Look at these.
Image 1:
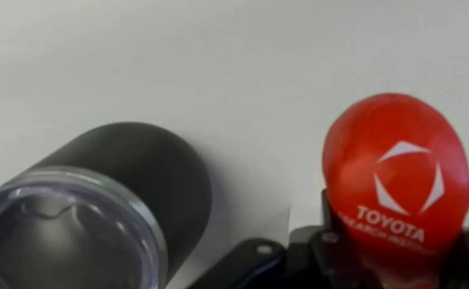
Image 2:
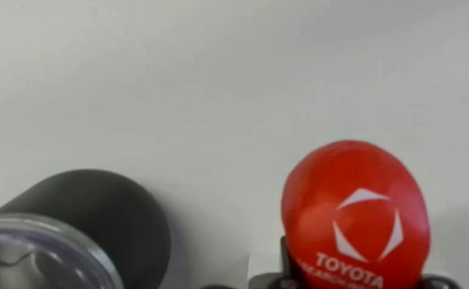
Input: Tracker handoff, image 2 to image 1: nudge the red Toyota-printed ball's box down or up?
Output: up
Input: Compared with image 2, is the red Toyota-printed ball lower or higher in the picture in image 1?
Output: higher
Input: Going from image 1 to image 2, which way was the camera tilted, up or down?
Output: up
